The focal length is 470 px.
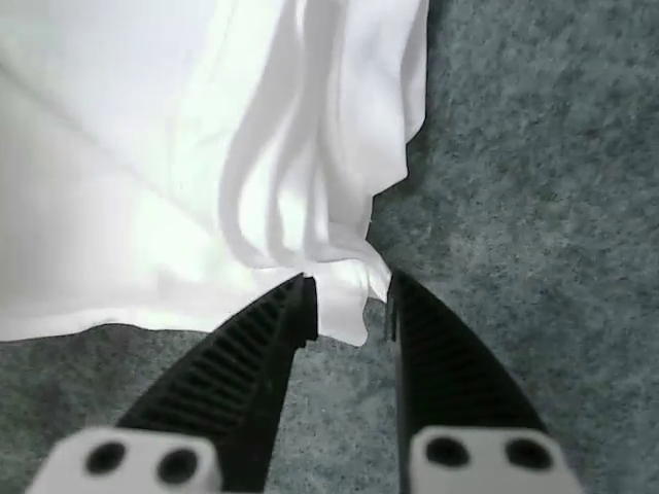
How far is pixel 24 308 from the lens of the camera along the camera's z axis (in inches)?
7.44

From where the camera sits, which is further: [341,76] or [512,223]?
[512,223]

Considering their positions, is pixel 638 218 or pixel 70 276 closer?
pixel 638 218

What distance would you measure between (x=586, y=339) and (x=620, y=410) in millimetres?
41

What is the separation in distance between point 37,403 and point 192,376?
6.63 inches

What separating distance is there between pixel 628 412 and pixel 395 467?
10.2 cm

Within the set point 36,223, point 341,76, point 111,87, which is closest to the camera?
point 341,76

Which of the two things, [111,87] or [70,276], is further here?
[70,276]

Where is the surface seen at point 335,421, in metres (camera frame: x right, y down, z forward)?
(0.005, 0.080, 0.207)

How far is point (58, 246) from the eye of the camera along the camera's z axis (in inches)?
7.23

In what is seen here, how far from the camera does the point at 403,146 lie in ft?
0.47

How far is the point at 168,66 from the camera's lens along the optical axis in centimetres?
15.5

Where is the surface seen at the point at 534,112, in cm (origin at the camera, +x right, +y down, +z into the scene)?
(6.6, -4.0, 14.6)

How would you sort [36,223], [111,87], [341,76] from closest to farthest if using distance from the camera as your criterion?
[341,76] → [111,87] → [36,223]

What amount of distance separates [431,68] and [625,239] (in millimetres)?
90

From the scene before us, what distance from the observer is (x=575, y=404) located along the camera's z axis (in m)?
0.19

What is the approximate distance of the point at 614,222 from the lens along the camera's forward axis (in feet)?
0.52

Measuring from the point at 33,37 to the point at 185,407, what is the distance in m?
0.14

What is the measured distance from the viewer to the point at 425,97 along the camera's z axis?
0.15 meters

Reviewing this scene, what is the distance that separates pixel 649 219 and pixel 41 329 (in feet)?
0.76

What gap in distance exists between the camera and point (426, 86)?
0.14 meters

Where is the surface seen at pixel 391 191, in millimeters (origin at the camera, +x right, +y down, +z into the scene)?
(23, -17, 161)

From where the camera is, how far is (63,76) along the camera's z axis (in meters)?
0.16
